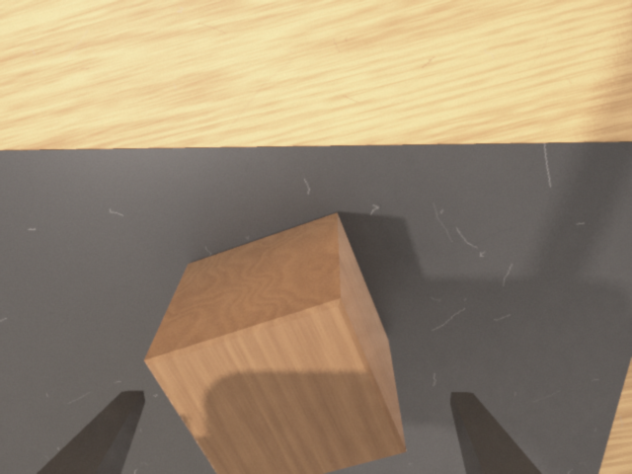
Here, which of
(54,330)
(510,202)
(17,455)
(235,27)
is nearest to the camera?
(235,27)

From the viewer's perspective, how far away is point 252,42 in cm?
17.1

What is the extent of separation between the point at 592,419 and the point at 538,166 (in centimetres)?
11.7

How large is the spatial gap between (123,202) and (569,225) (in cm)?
15.4

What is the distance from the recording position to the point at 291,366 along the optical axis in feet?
0.501

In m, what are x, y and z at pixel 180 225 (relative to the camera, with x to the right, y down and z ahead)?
(-0.048, -0.004, 0.198)

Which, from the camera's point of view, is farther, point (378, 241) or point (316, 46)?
point (378, 241)

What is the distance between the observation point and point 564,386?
0.743 ft

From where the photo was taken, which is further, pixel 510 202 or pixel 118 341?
pixel 118 341

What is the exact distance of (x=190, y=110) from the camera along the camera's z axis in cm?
18.1

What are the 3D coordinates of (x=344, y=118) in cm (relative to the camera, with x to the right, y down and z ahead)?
(0.9, -3.8, 18.1)

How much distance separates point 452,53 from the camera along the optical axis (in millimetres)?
172

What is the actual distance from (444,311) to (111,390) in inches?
5.44

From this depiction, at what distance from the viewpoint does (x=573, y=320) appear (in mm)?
213

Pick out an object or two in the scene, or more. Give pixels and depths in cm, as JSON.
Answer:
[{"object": "block", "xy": [280, 356], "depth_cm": 15.1}]

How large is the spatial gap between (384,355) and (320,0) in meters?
0.115

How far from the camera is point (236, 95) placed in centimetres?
17.9

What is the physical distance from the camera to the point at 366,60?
0.568 feet
